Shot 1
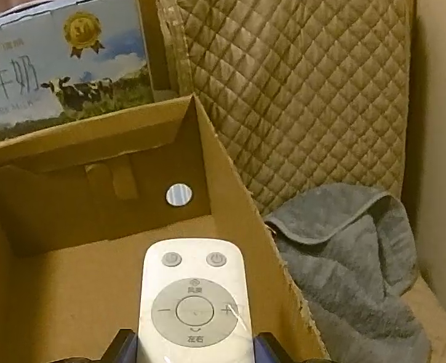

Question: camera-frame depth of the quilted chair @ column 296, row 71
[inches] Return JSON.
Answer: {"answer_in": 28.6}

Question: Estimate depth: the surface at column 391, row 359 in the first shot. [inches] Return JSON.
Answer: {"answer_in": 24.2}

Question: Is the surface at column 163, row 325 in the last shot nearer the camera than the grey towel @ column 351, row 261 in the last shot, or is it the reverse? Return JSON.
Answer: {"answer": "surface at column 163, row 325 in the last shot"}

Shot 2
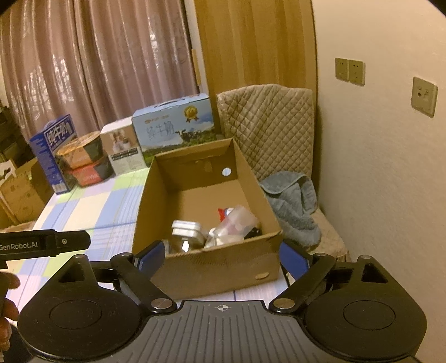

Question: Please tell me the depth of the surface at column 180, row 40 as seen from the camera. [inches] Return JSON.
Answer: {"answer_in": 48.7}

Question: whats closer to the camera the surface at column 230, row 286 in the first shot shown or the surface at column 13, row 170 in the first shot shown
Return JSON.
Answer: {"answer": "surface at column 230, row 286 in the first shot shown"}

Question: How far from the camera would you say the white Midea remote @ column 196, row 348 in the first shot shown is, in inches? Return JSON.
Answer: {"answer_in": 5.3}

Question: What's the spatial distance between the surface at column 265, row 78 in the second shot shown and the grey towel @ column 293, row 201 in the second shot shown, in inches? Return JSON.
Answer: {"answer_in": 20.9}

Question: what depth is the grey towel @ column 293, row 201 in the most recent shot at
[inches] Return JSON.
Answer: {"answer_in": 33.0}

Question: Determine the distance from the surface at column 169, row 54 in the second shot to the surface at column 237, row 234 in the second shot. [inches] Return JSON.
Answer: {"answer_in": 60.3}

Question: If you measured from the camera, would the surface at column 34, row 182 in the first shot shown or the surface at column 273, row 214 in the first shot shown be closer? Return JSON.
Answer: {"answer": "surface at column 34, row 182 in the first shot shown"}

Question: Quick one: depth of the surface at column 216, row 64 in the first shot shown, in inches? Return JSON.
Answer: {"answer_in": 27.5}

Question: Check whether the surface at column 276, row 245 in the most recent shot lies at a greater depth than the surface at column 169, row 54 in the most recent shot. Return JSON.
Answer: {"answer": false}

